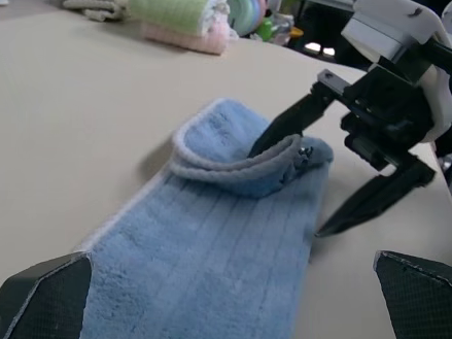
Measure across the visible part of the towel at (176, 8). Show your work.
Actual span ≈ 15.1 cm
Edge pixels: (129, 8), (228, 8)
Span in pixels = 228 - 129 = 99 px
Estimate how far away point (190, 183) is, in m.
0.278
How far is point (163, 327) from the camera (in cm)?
17.8
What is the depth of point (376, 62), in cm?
24.4
